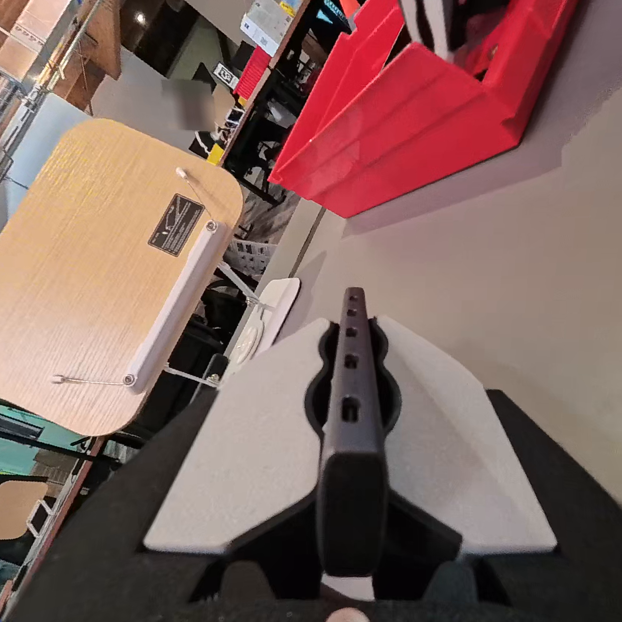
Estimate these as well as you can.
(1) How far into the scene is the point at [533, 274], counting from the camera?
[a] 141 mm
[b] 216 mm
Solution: b
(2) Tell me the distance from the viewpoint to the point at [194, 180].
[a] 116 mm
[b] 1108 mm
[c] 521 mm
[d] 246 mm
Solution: c
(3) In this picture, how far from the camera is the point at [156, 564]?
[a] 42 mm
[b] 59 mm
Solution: b
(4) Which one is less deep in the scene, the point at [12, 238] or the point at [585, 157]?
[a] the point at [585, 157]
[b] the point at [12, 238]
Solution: a
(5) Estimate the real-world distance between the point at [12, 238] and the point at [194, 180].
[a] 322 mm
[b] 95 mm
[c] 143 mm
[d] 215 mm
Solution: d
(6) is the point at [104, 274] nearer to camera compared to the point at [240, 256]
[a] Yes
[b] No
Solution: a
